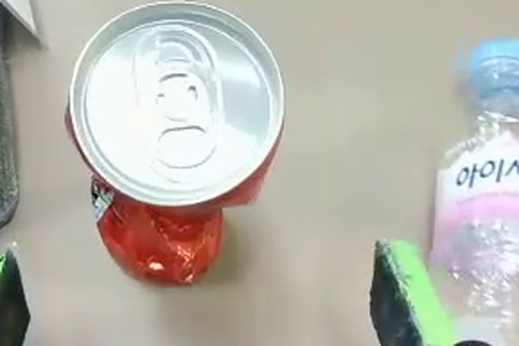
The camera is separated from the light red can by 15.3 centimeters.
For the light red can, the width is 4.8 centimeters.
